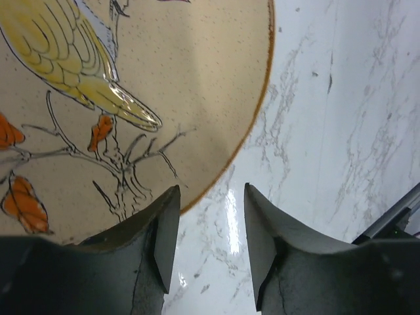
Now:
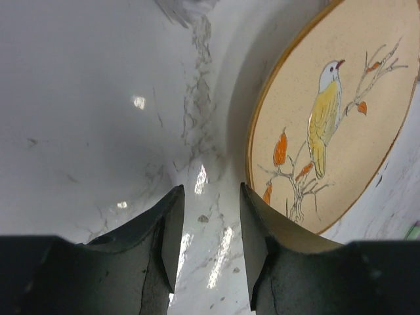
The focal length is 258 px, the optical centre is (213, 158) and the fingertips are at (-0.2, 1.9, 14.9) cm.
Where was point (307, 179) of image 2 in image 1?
[122, 141]
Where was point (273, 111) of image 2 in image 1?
out of view
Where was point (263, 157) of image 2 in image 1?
out of view
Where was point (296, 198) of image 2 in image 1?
[118, 173]
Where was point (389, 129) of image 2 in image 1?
[254, 9]
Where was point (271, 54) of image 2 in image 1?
out of view
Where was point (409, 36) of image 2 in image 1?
out of view
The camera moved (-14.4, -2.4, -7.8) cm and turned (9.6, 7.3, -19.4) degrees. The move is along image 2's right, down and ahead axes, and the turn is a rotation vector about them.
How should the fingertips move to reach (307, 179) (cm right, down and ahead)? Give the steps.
Match in image 1: (122, 141)
Lens distortion: small
With the camera's turn undone = (122, 141) rotated by (-9.6, -7.3, 19.4) degrees = (89, 147)
Disparity in x = 89 − 307 = -218 px
Pixels from centre = 89 − 213 = -124 px
Depth = (focal length × move right − pixels from centre × move ahead) ÷ disparity = (258 × (-14.4) − (-124) × (-7.8)) ÷ (-218) = (-3715.2 − 967.2) ÷ (-218) = -4682.4 ÷ (-218) = 21.5 cm
Right of the camera = (x − centre x) × depth ÷ focal length = (307 − 213) × 21.5 ÷ 258 = 7.8 cm
Down from the camera = (y − centre y) × depth ÷ focal length = (179 − 158) × 21.5 ÷ 258 = 1.8 cm
Offset = (right, down, depth) − fingertips = (7.8, 1.8, 21.5) − (-0.2, 1.9, 14.9) = (8.0, -0.1, 6.6) cm
If I closed now, would that point be between the fingertips? no
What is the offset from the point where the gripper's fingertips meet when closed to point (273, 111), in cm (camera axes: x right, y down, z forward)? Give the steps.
Match in image 1: out of view, so can't triangulate
Depth by eye ≈ 16.2 cm
Right of the camera = (x − centre x) × depth ÷ focal length = (273 − 213) × 16.2 ÷ 258 = 3.8 cm
Down from the camera = (y − centre y) × depth ÷ focal length = (111 − 158) × 16.2 ÷ 258 = -3.0 cm
Offset = (right, down, depth) − fingertips = (3.8, -3.0, 16.2) − (-0.2, 1.9, 14.9) = (4.0, -4.9, 1.3) cm
If I closed now, would that point be between the fingertips? no
